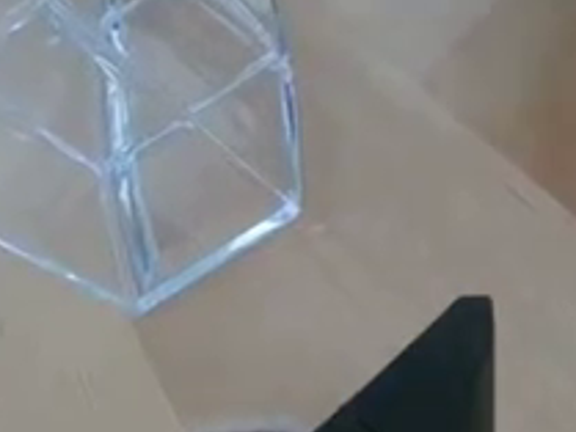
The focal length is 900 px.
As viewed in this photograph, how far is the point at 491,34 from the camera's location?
21.8 centimetres

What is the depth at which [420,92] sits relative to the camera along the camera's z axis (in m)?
0.223

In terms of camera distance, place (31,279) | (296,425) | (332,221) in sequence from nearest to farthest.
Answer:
(296,425), (332,221), (31,279)

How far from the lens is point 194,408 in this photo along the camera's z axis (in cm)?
21.3

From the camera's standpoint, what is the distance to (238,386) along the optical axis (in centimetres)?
20.9

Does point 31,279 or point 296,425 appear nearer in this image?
point 296,425

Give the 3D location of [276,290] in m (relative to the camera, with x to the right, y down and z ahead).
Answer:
(-0.001, 0.018, 0.217)

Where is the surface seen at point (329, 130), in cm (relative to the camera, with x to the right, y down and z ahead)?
(1.2, -2.2, 23.5)

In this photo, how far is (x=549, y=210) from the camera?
181mm

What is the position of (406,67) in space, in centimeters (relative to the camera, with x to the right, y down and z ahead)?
(3.1, -3.9, 23.1)

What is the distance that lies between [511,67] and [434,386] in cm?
14.4

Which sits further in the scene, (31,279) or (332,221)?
(31,279)

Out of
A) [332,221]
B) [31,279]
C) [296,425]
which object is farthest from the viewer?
[31,279]

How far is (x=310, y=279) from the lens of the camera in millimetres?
212

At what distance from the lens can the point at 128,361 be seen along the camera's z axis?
0.770 ft

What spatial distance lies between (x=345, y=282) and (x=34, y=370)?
96mm

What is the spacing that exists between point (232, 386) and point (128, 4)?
0.173m

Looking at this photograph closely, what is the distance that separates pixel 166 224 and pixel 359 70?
6.7cm

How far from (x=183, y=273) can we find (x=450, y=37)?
0.092 m

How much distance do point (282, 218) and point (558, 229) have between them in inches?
2.97

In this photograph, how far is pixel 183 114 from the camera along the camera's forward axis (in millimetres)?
279

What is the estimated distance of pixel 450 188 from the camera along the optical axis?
200mm
